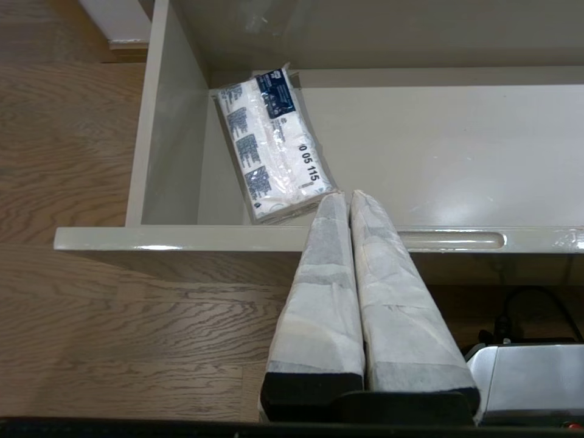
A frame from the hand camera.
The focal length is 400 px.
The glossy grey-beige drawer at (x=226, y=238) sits 12.0 inches from the camera.
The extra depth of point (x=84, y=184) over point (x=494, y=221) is 20.8 inches.
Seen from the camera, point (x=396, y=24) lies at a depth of 18.5 inches.
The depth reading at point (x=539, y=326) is 31.8 inches.
